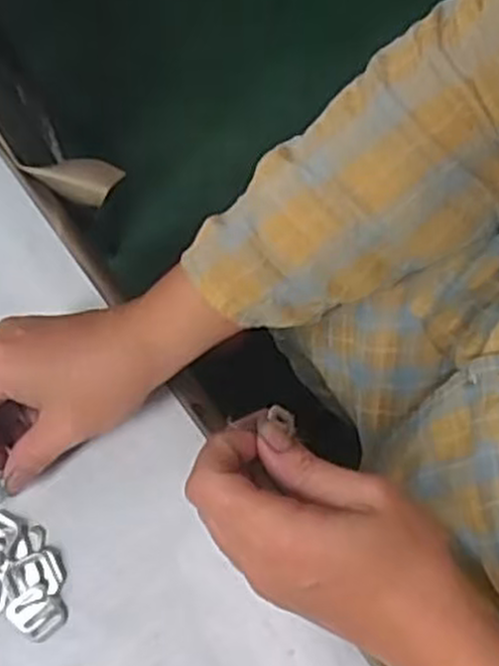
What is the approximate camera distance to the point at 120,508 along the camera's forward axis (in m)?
0.424

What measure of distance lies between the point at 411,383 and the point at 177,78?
100.6 centimetres

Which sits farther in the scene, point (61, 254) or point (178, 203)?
point (178, 203)

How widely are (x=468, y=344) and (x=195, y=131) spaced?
104.6 centimetres

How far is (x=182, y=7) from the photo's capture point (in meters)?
1.394

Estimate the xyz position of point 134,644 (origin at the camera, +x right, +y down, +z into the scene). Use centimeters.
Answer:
(-6.0, 16.2, 40.4)

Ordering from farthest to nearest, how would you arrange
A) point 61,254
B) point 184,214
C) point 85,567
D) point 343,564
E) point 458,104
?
1. point 184,214
2. point 61,254
3. point 85,567
4. point 458,104
5. point 343,564

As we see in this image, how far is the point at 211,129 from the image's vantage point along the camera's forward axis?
140.0 centimetres

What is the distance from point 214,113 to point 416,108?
1.107 m

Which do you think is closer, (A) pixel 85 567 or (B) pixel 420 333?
(A) pixel 85 567

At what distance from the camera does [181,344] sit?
0.371 meters

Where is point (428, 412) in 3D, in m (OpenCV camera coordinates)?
(0.104, 0.046, 0.453)

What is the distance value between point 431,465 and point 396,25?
1.231 meters

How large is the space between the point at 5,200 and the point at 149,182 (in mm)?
912

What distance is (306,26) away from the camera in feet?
4.724

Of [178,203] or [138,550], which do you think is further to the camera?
[178,203]

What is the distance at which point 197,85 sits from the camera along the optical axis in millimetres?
1390

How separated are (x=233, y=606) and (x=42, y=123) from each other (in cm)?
96.1

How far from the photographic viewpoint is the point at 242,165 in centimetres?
141.0

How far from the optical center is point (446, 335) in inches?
19.43

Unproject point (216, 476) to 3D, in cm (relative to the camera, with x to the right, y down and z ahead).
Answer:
(-1.3, 5.6, 30.2)

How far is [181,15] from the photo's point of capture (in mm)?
1392

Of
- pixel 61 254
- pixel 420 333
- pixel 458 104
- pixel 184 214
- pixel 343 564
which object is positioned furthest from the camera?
pixel 184 214
